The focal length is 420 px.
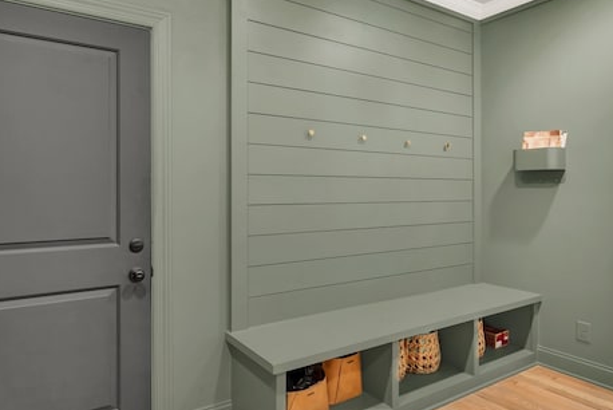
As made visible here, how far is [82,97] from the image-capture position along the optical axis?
1917 mm

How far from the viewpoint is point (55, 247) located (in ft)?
6.22

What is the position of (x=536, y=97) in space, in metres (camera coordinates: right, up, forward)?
(1.72, 0.81, 3.16)

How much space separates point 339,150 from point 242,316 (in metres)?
1.19

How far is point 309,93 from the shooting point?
2.60m

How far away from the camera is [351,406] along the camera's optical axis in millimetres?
2436

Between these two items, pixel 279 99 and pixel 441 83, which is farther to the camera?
pixel 441 83

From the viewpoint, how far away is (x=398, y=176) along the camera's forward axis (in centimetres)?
306

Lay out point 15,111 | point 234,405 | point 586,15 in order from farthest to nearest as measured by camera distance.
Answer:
1. point 586,15
2. point 234,405
3. point 15,111

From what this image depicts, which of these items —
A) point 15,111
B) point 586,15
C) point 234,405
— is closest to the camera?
point 15,111

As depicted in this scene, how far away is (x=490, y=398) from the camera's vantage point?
8.90 ft

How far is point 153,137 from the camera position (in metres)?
2.09

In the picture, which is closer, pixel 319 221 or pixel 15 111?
pixel 15 111

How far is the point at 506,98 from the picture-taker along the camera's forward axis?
11.0 ft

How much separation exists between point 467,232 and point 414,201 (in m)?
0.67

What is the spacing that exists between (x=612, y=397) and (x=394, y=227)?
5.56ft

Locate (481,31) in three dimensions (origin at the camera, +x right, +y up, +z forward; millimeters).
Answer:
(1471, 1461, 3524)

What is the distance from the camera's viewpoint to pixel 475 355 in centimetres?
282

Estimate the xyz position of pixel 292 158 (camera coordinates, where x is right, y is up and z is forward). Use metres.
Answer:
(-0.08, 0.28, 2.54)

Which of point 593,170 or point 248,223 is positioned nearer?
point 248,223

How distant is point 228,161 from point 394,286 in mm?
1528

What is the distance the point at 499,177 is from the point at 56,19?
10.4 ft

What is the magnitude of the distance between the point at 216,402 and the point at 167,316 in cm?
57
